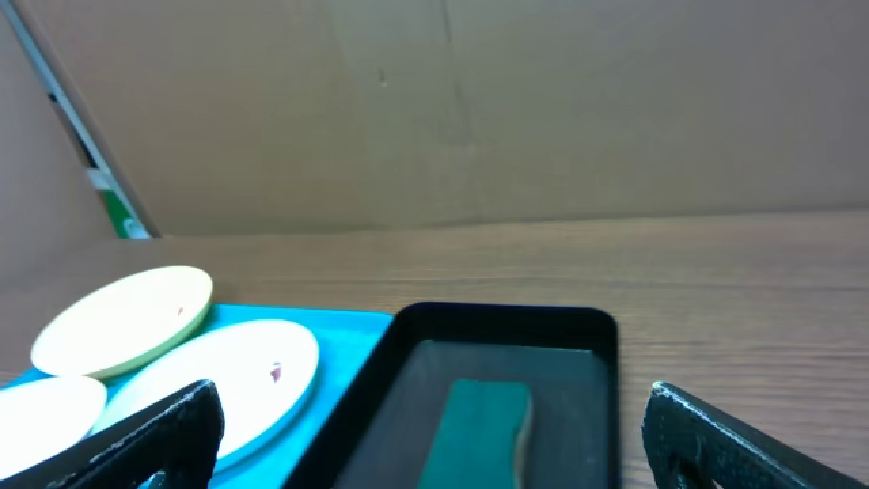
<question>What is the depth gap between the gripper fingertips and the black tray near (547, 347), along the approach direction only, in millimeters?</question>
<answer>~234 millimetres</answer>
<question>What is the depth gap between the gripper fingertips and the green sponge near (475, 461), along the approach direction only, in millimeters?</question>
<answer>~111 millimetres</answer>
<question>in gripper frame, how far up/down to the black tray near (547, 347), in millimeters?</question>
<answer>down 166 millimetres</answer>
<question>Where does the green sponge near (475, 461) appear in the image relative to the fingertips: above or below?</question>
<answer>below</answer>
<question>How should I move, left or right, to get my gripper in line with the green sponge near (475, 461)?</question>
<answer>right</answer>
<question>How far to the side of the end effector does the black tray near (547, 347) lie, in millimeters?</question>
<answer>right 99 millimetres</answer>
